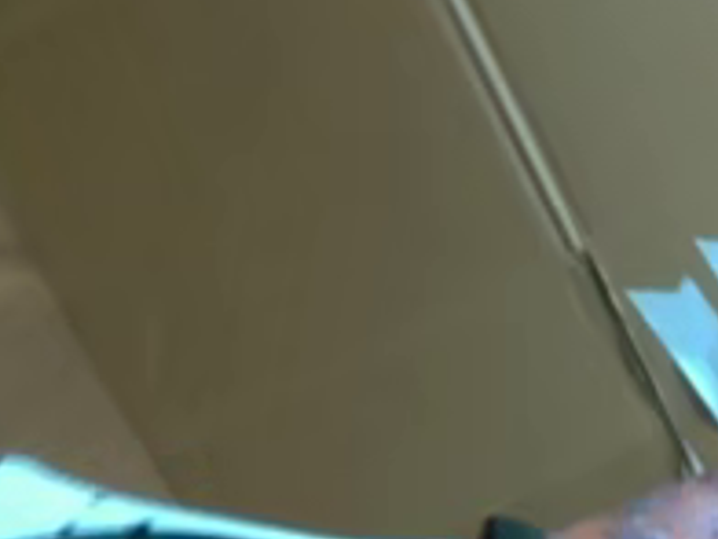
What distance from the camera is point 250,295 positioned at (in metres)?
1.058

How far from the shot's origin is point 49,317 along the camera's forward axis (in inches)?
42.15

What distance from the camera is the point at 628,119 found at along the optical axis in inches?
38.09

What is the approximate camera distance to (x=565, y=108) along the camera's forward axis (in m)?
0.975

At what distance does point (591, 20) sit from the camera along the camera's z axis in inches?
37.72

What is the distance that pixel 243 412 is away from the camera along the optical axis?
1081mm

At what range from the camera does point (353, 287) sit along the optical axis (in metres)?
1.039

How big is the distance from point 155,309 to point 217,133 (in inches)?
6.60

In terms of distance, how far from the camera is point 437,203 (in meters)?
1.011

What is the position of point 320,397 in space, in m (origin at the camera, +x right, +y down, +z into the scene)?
(-0.032, 0.116, 1.064)

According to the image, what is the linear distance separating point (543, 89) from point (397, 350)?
25.3cm

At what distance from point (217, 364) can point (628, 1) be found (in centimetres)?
46.7

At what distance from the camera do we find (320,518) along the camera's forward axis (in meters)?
1.088

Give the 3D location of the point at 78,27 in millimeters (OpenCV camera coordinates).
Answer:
(-231, -199, 1042)

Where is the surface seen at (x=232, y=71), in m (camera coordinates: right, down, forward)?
(-0.102, -0.161, 1.024)
